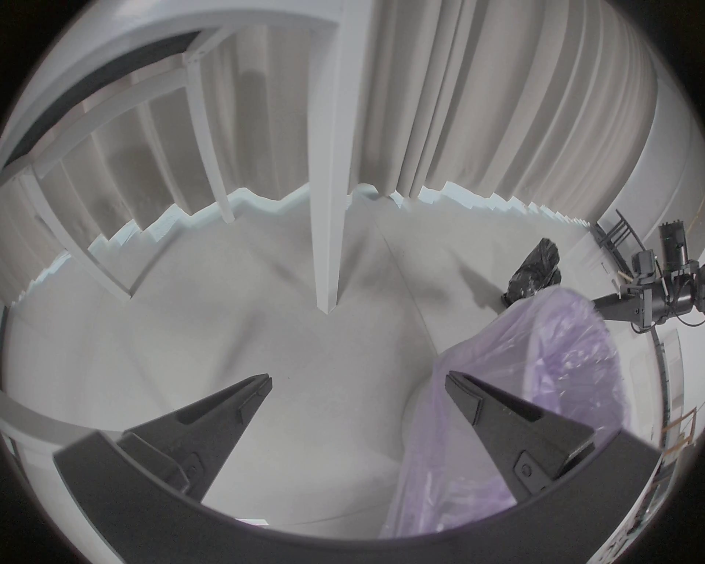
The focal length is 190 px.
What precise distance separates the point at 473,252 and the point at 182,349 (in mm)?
739

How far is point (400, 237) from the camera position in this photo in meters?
0.489

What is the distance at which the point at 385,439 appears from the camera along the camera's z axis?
0.238 m

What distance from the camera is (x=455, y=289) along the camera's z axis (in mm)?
415

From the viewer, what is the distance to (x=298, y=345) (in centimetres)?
30.6

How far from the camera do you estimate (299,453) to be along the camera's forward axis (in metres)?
0.213

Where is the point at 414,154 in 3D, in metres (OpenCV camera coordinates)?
(0.168, -0.349, 0.441)

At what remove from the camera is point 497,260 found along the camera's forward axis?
501mm

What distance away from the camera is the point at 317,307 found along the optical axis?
350mm

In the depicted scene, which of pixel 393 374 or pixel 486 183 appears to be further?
pixel 486 183

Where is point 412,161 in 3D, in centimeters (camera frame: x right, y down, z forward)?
(16.5, -33.7, 45.7)

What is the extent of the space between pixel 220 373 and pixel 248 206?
1.467ft

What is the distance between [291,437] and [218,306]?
267 mm

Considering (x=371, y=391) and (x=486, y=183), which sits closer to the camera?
(x=371, y=391)

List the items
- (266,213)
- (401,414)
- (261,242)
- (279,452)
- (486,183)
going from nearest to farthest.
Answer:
1. (279,452)
2. (401,414)
3. (261,242)
4. (266,213)
5. (486,183)

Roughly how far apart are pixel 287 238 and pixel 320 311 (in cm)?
20.7

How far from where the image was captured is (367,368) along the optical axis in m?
0.299

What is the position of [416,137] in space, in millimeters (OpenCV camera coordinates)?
(165, -377, 404)

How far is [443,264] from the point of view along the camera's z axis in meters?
0.455

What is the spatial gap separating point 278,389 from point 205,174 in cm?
52.0

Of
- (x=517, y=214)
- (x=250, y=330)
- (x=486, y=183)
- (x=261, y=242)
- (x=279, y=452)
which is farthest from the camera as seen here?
(x=517, y=214)

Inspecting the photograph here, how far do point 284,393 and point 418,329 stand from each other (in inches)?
10.32

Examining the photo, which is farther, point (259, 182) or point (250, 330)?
point (259, 182)
